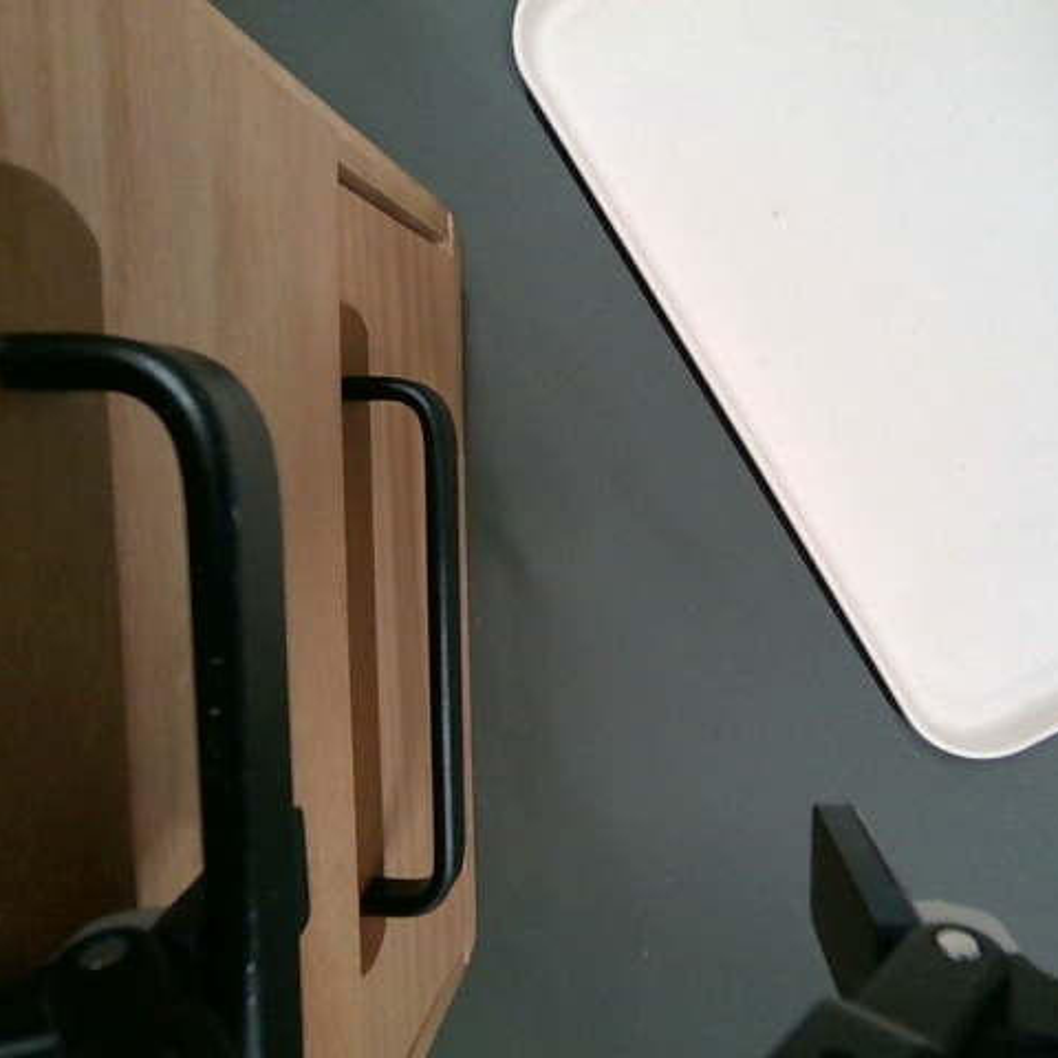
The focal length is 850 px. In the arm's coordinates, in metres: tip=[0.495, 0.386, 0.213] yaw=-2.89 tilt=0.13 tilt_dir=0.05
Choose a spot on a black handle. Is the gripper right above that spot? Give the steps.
Black handle: at (391, 898)
Going straight down, the gripper lands at: (651, 595)
Gap right in the image ~ -0.071 m
Gap up in the image ~ -0.073 m
Image right, in the arm's axes = (cos(yaw), sin(yaw)) = (cos(-2.89), sin(-2.89)) = (-0.969, -0.249)
Image up, in the arm's axes = (-sin(yaw), cos(yaw)) = (0.249, -0.969)
Move = gap right * image right + gap up * image up = -0.071 * (-0.969, -0.249) + (-0.073) * (0.249, -0.969) = (0.051, 0.088) m
Target = tip + move = (0.495, 0.386) + (0.051, 0.088) = (0.546, 0.474) m
Length of the move = sqrt(0.051**2 + 0.088**2) = 0.102 m
Lined up (within 0.02 m)? 0.102 >= 0.02, so no
